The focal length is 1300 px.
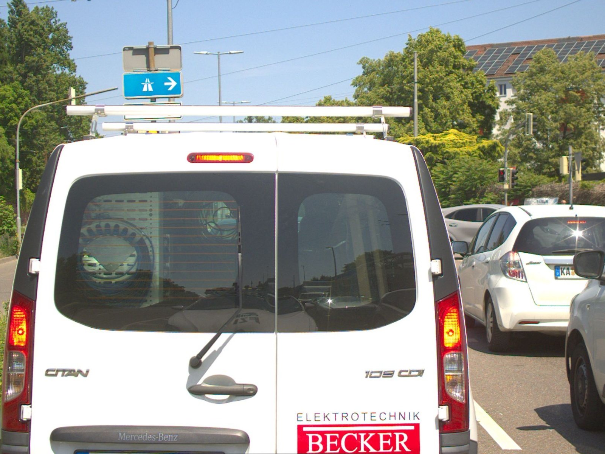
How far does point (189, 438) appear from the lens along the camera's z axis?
14.3 feet

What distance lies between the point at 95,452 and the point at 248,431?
20.9 inches

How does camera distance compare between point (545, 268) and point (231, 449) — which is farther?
point (545, 268)

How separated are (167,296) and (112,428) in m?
0.48

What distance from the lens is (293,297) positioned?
4.42m

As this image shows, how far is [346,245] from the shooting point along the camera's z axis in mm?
5233

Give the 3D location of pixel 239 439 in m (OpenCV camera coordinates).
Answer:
(-0.21, 0.71, 4.37)

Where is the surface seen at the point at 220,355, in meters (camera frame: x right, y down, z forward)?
(-0.27, 0.42, 4.30)

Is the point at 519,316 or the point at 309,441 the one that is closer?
the point at 309,441

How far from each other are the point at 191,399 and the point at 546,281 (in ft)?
29.0

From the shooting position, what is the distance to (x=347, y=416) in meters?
4.43

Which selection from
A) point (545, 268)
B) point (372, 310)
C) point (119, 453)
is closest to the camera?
point (119, 453)

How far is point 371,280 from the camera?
15.4ft

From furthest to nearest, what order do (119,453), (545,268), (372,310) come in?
(545,268)
(372,310)
(119,453)

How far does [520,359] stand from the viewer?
12817mm

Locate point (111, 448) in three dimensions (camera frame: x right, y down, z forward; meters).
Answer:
(-0.64, 0.73, 4.33)

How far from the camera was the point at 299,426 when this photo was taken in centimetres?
441

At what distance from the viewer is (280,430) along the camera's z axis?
4.35 meters

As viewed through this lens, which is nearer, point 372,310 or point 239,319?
point 239,319

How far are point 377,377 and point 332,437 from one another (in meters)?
0.25

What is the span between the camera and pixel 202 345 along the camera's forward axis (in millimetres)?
4423

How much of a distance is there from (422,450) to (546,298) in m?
8.63

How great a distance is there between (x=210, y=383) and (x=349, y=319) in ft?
1.86
